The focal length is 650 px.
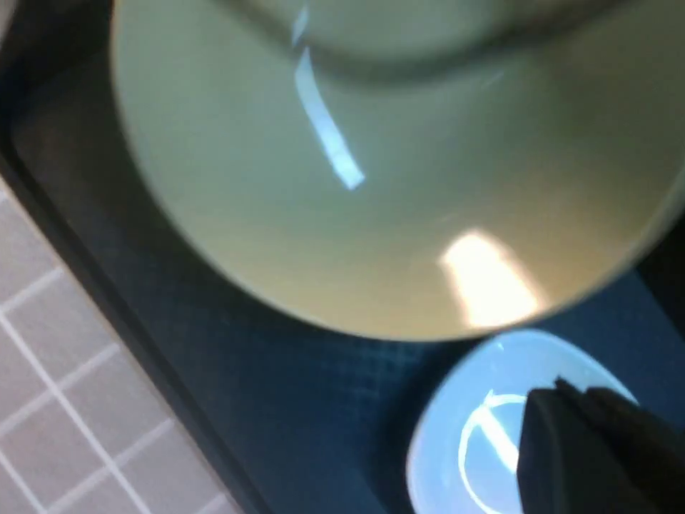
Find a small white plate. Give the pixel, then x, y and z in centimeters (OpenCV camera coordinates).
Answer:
(472, 443), at (7.1, 10.3, 35.7)

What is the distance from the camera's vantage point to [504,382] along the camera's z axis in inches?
13.98

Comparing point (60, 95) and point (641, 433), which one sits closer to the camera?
point (641, 433)

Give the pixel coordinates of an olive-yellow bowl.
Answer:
(399, 179)

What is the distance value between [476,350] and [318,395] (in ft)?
0.291

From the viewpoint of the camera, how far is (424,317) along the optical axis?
0.277 meters

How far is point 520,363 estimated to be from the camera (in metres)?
0.354

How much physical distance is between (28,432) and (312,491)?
14.8cm

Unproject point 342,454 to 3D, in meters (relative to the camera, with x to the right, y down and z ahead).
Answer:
(0.000, 0.107, 0.348)

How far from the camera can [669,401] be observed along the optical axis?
384 millimetres

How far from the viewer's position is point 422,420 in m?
0.337

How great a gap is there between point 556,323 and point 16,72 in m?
0.318

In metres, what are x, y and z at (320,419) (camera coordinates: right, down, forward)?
(-0.012, 0.088, 0.347)

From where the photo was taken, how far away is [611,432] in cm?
9.6

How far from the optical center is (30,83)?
33.1 cm

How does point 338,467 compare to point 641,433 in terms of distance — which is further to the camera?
point 338,467

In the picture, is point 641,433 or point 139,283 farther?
point 139,283

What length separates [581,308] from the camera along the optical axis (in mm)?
378

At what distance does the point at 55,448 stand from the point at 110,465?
0.095ft
